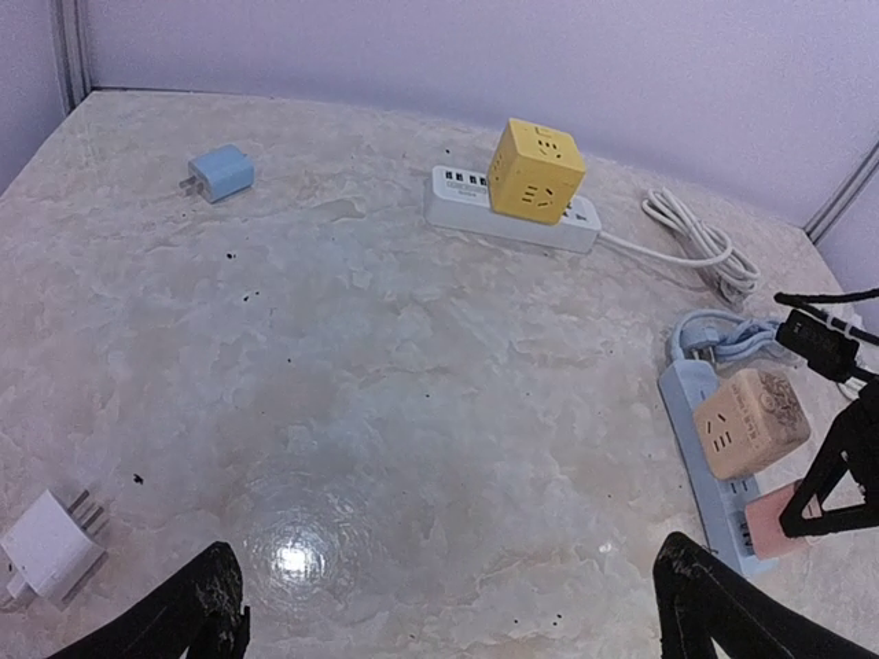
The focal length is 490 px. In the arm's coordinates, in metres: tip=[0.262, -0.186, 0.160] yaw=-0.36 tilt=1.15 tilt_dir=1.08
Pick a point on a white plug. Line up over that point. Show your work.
White plug: pixel (48, 545)
Spot straight below the gripper: (362, 620)
Gap right in the image ≈ -0.159 m
Gap up in the image ≈ 0.005 m
Image right, in the arm's axes = (cos(yaw), sin(yaw)) = (cos(-0.36), sin(-0.36)) = (0.936, -0.352)
Image up, in the arm's axes = (-sin(yaw), cos(yaw)) = (0.352, 0.936)
Move = gap right × image right + gap up × image up = -0.159 × (0.936, -0.352) + 0.005 × (0.352, 0.936) = (-0.147, 0.061) m
New position = tip + move = (0.262, -0.186) + (-0.147, 0.061) = (0.115, -0.125) m
Length of the move = √((-0.147)² + 0.061²) = 0.159 m
Already lined up (within 0.02 m)? 0.159 ≥ 0.02, so no
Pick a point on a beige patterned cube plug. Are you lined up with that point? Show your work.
Beige patterned cube plug: pixel (751, 419)
Spot straight below the gripper: (362, 620)
Gap right in the image ≈ 0.223 m
Gap up in the image ≈ 0.096 m
Image right, in the arm's axes = (cos(yaw), sin(yaw)) = (cos(-0.36), sin(-0.36)) = (0.936, -0.352)
Image up, in the arm's axes = (-sin(yaw), cos(yaw)) = (0.352, 0.936)
Move = gap right × image right + gap up × image up = 0.223 × (0.936, -0.352) + 0.096 × (0.352, 0.936) = (0.243, 0.011) m
New position = tip + move = (0.262, -0.186) + (0.243, 0.011) = (0.505, -0.175) m
Length of the move = √(0.243² + 0.011²) = 0.243 m
Lined up (within 0.02 m)? 0.243 ≥ 0.02, so no
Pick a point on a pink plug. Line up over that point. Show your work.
Pink plug: pixel (773, 519)
Spot straight below the gripper: (362, 620)
Gap right in the image ≈ 0.236 m
Gap up in the image ≈ 0.032 m
Image right, in the arm's axes = (cos(yaw), sin(yaw)) = (cos(-0.36), sin(-0.36)) = (0.936, -0.352)
Image up, in the arm's axes = (-sin(yaw), cos(yaw)) = (0.352, 0.936)
Move = gap right × image right + gap up × image up = 0.236 × (0.936, -0.352) + 0.032 × (0.352, 0.936) = (0.232, -0.053) m
New position = tip + move = (0.262, -0.186) + (0.232, -0.053) = (0.494, -0.239) m
Length of the move = √(0.232² + (-0.053)²) = 0.238 m
Already lined up (within 0.02 m)? 0.238 ≥ 0.02, so no
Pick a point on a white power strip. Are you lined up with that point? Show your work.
White power strip: pixel (474, 213)
Spot straight below the gripper: (362, 620)
Gap right in the image ≈ 0.068 m
Gap up in the image ≈ 0.304 m
Image right, in the arm's axes = (cos(yaw), sin(yaw)) = (cos(-0.36), sin(-0.36)) = (0.936, -0.352)
Image up, in the arm's axes = (-sin(yaw), cos(yaw)) = (0.352, 0.936)
Move = gap right × image right + gap up × image up = 0.068 × (0.936, -0.352) + 0.304 × (0.352, 0.936) = (0.171, 0.261) m
New position = tip + move = (0.262, -0.186) + (0.171, 0.261) = (0.433, 0.075) m
Length of the move = √(0.171² + 0.261²) = 0.312 m
Lined up (within 0.02 m)? 0.312 ≥ 0.02, so no
